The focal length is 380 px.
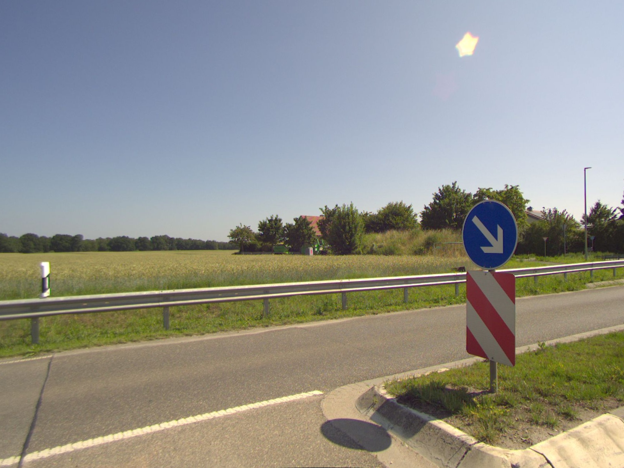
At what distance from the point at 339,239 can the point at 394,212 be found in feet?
46.7

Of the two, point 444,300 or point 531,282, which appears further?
point 531,282

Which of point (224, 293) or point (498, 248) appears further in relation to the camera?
point (224, 293)

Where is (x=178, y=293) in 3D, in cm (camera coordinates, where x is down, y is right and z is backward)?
(146, -338, -986)

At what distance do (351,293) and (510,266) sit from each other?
667cm

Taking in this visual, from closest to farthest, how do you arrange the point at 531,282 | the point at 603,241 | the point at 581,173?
the point at 531,282 < the point at 581,173 < the point at 603,241

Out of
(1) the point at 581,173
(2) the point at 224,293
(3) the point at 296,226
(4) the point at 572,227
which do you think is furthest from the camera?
(3) the point at 296,226

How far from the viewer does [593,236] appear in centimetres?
5584

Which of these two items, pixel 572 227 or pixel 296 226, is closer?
pixel 572 227

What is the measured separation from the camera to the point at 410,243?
4371 centimetres

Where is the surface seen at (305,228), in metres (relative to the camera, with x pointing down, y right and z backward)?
(-1.03, -1.15, -74.84)

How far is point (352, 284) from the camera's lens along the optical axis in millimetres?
11643

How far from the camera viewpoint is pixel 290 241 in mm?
74404

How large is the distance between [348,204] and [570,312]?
158ft

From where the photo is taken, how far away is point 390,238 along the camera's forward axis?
4917 centimetres

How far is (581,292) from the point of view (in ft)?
32.8

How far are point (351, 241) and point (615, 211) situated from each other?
132ft

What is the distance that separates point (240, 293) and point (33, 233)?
4781mm

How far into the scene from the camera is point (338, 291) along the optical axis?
9278 millimetres

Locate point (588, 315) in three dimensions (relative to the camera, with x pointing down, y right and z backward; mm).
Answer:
(1348, 4750, -6412)

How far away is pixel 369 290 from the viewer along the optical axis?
35.7ft

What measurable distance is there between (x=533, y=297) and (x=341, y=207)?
4456cm

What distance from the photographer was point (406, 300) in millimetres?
8669
